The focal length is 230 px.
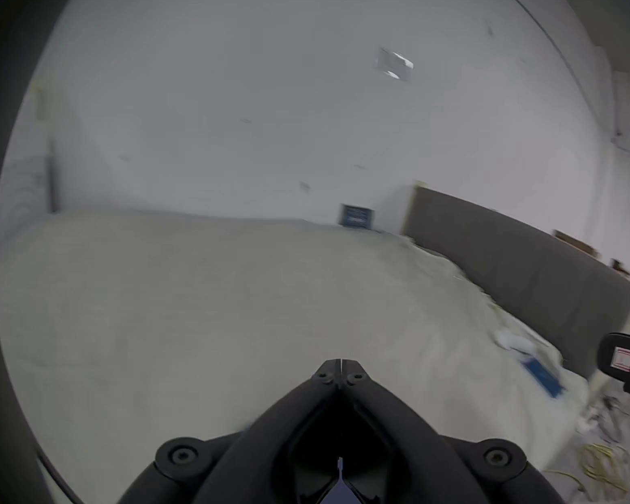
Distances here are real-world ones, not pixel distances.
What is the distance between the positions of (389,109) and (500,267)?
3.093ft

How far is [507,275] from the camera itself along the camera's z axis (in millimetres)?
585

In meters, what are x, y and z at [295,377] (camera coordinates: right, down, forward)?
(-0.036, 0.202, 0.335)

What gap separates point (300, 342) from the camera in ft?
1.35

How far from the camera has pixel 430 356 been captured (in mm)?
403

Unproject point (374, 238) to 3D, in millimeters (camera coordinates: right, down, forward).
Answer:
(303, -73, 1146)

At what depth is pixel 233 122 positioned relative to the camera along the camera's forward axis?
0.96 meters

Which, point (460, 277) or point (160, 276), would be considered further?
point (460, 277)

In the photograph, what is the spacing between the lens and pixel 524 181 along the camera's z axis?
1294 millimetres

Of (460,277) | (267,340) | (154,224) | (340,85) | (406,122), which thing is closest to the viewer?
(267,340)

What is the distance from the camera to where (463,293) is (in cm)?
66.7

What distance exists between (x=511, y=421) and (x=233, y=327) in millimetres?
567

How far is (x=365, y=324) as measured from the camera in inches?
19.17

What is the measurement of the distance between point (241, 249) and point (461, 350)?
2.375 ft

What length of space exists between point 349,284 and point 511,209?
66.98 inches

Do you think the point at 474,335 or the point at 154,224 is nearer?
the point at 474,335

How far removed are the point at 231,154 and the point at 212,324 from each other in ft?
2.90

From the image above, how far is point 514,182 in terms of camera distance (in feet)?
4.22

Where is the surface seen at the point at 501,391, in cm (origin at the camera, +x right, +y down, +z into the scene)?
(36.9, 28.4, 29.8)

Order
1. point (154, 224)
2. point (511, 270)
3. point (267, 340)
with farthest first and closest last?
point (154, 224) > point (511, 270) > point (267, 340)

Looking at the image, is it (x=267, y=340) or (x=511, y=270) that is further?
(x=511, y=270)

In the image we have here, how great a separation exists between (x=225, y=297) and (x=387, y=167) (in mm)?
1043

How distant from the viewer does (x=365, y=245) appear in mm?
1000
